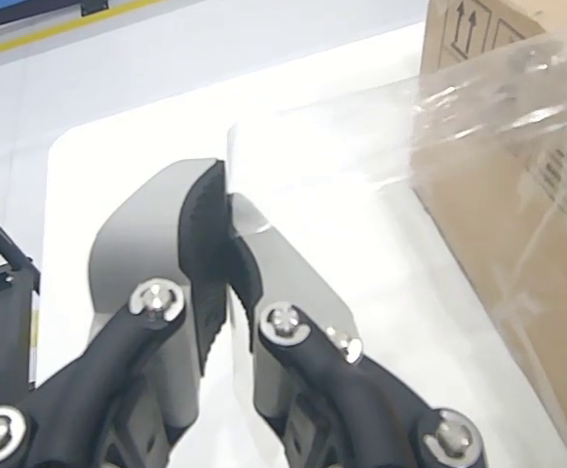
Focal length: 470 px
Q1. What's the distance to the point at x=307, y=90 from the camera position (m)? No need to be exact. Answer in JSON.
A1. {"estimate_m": 0.42}

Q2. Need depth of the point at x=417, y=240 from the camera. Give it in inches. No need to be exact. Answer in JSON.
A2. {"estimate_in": 12}

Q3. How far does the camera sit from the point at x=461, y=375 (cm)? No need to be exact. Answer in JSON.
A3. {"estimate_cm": 26}

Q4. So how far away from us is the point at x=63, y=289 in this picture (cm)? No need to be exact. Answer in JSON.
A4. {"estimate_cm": 31}

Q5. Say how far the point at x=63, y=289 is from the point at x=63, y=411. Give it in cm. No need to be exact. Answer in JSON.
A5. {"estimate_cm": 27}

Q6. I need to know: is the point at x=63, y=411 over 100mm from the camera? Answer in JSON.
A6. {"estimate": false}

